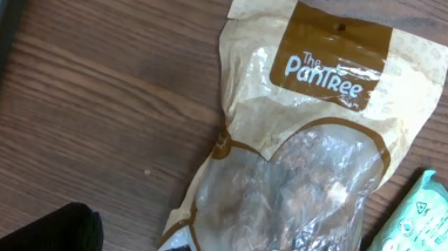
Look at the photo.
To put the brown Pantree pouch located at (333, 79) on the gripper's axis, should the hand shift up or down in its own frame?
Down.
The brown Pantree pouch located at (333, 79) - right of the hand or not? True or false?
True.
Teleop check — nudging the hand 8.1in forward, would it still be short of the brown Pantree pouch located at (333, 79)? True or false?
False.
